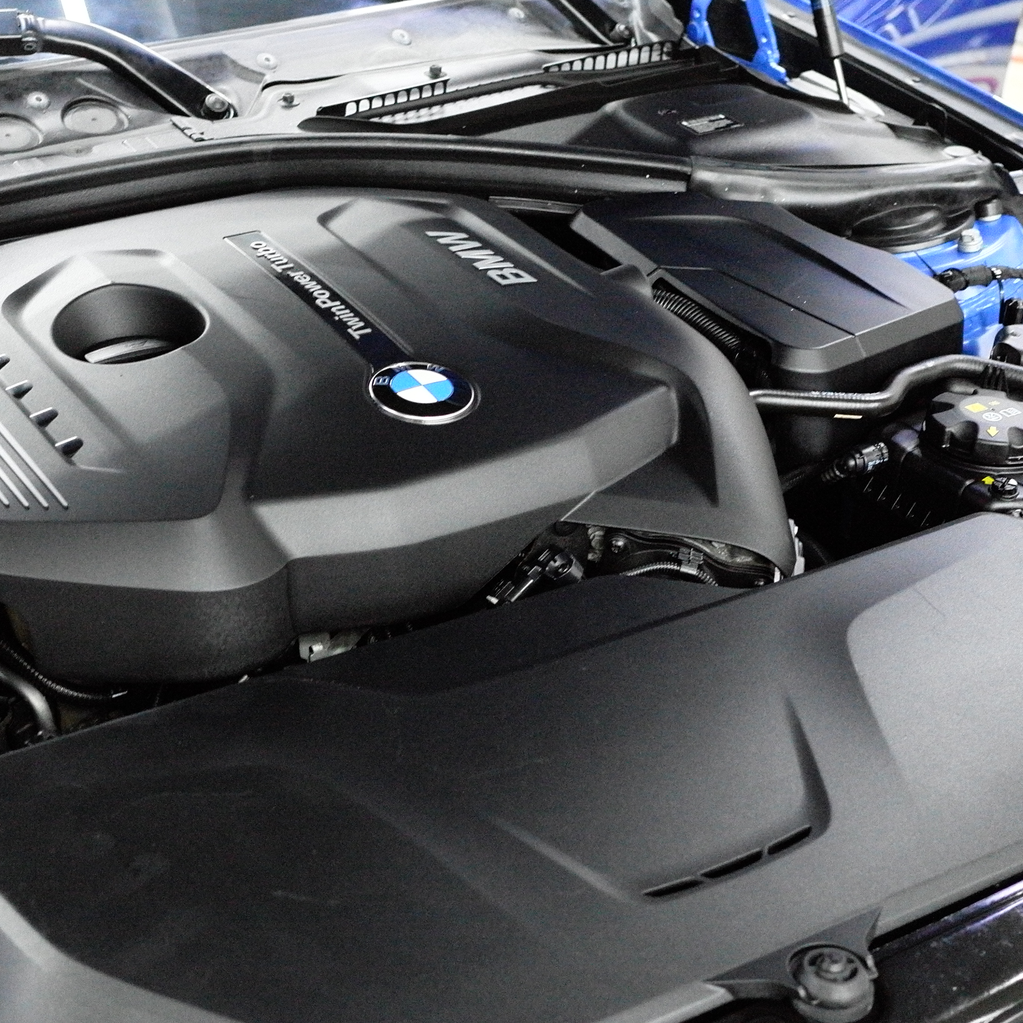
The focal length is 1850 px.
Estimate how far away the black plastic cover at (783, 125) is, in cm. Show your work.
Edge pixels: (604, 108), (942, 147)
Physical size ~ 28.9 cm
Size in the image = sqrt((942 - 604)**2 + (147 - 108)**2) = 340 px
Distance from the camera = focal length * physical size / size in the image = 1850 * 28.9 / 340 = 157.2 cm
